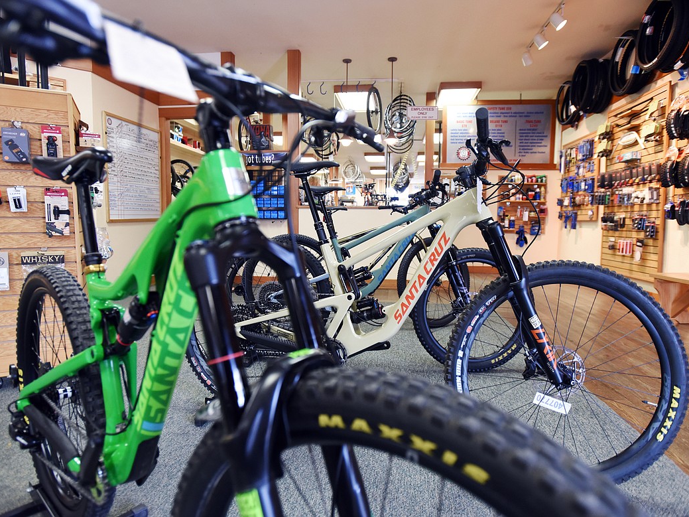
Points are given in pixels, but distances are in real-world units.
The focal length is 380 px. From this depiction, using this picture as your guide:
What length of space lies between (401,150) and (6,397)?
568 cm

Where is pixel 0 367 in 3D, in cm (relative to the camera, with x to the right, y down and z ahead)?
(-170, 54, 191)

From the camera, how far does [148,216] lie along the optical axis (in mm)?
4519

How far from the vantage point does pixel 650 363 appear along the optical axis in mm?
2060

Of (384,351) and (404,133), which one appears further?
(404,133)

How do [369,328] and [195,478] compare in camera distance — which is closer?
[195,478]

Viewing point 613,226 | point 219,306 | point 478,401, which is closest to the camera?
point 478,401

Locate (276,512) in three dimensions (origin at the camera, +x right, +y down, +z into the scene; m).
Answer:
(-0.08, 0.30, 0.46)

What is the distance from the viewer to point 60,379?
901mm

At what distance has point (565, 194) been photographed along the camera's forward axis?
17.6 ft

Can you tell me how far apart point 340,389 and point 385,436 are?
0.22ft

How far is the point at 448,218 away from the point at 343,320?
0.67 metres

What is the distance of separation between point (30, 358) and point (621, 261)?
16.9 ft

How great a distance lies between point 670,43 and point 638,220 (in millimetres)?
1622

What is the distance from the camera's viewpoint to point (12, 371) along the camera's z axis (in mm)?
1778

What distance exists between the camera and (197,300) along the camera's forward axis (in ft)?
1.68

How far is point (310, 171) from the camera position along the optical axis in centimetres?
182

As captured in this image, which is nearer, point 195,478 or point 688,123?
point 195,478

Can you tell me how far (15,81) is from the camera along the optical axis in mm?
2312

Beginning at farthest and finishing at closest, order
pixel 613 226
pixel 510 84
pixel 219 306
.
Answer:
pixel 510 84 → pixel 613 226 → pixel 219 306

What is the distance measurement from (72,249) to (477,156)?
1985 mm

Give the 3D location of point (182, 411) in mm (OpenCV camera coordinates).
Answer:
(-697, 655, 1654)

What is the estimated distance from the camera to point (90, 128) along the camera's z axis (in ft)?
12.5
